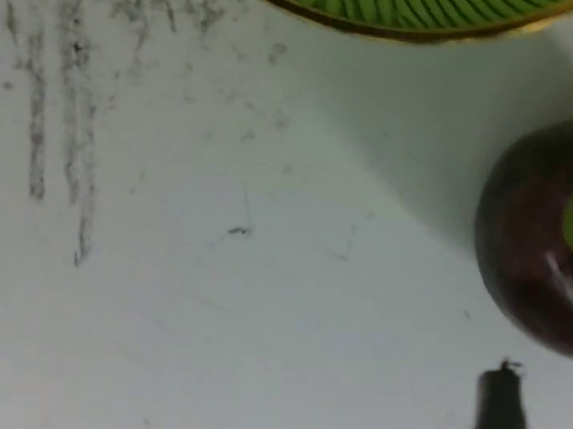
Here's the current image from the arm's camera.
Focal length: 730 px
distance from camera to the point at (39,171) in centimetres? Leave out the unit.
23

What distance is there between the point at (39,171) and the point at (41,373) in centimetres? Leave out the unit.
6

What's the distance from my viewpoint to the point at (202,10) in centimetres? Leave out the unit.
22

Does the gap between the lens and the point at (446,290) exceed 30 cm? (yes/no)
No.

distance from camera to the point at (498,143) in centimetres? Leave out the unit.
21

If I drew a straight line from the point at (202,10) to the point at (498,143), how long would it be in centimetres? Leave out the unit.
9

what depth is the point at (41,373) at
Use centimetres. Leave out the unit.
23

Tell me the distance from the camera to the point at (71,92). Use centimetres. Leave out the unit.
22

